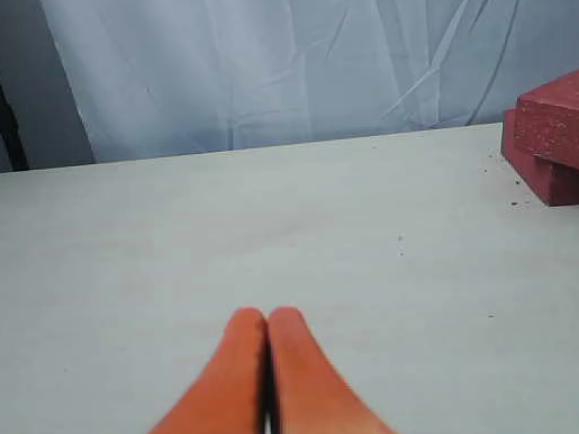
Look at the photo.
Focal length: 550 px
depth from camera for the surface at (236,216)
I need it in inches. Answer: 22.3 inches
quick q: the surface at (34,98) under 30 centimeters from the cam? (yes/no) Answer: no
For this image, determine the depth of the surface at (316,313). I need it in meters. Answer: 0.424 meters
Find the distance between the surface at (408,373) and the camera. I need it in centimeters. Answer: 36.5 centimeters
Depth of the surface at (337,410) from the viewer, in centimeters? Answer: 7.8 centimeters
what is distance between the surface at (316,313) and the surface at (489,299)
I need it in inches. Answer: 5.0 inches
